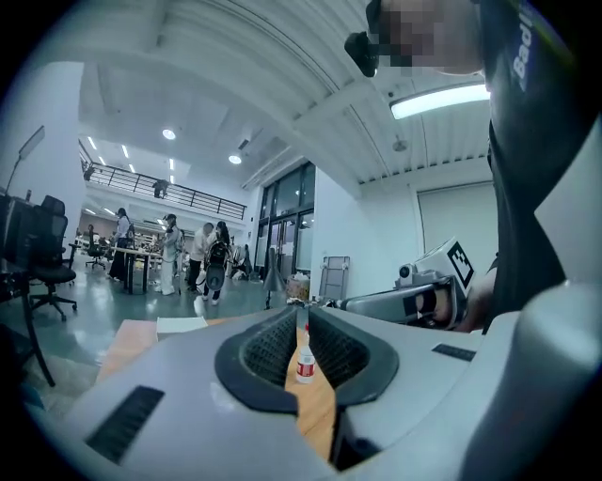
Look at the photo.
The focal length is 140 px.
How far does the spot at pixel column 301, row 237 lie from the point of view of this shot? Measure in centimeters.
424.6 centimeters
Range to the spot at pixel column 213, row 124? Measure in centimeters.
304.4 centimeters
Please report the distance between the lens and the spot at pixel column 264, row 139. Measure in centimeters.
379.8 centimeters
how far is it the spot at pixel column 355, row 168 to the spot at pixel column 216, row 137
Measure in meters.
4.327 meters
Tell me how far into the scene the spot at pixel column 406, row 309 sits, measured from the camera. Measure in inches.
4.6 inches
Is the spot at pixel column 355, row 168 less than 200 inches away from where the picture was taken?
yes
